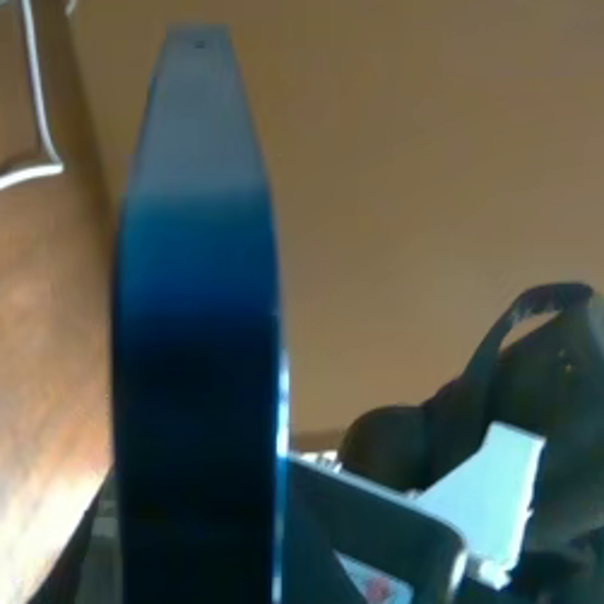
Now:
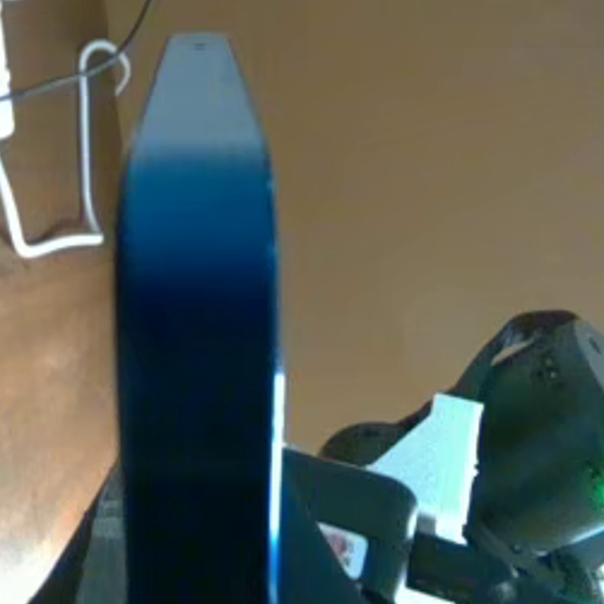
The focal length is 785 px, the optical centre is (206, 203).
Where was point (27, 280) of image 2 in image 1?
out of view
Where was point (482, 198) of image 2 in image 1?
[454, 86]
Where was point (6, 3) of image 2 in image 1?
out of view
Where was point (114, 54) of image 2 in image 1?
out of view
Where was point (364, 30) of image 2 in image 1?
out of view
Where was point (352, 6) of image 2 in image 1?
out of view
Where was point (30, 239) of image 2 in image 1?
out of view
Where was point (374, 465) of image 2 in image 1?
moved
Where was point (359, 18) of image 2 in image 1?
out of view
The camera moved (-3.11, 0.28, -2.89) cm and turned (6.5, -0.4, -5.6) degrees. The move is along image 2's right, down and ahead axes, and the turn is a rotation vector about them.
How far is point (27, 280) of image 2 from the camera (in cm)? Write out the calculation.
Same point in image 1: out of view, so can't triangulate
Estimated depth ≈ 66.3 cm
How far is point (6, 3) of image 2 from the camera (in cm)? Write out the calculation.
Same point in image 1: out of view, so can't triangulate
Estimated depth ≈ 68.1 cm
